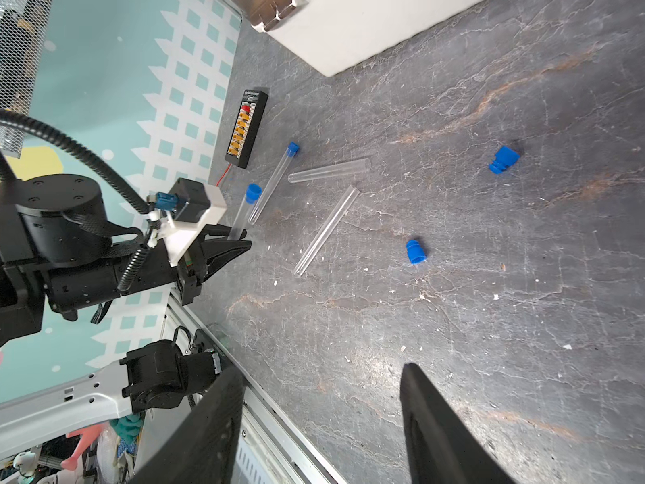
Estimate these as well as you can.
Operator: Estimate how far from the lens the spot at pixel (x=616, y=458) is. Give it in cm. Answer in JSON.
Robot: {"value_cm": 18.5}
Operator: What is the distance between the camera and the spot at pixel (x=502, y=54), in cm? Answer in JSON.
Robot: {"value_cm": 25.7}
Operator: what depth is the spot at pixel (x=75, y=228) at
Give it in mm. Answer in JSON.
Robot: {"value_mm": 241}
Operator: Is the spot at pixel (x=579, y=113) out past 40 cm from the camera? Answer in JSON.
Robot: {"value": false}
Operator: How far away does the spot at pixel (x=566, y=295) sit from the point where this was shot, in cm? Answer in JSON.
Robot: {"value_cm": 20.9}
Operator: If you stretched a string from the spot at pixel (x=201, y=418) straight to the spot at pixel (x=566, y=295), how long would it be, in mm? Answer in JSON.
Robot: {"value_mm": 257}
